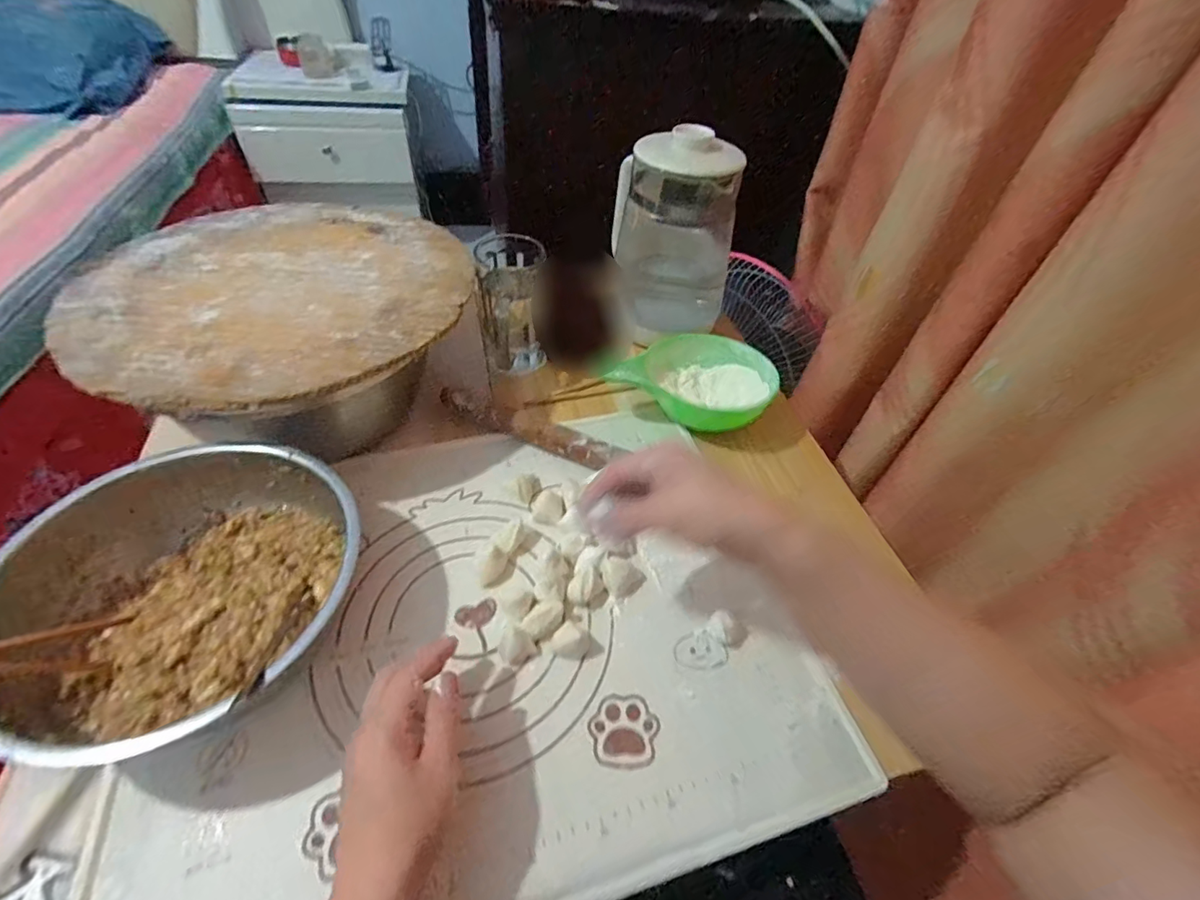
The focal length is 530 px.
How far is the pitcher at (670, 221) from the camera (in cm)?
64.3
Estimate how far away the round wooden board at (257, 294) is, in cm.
52.0
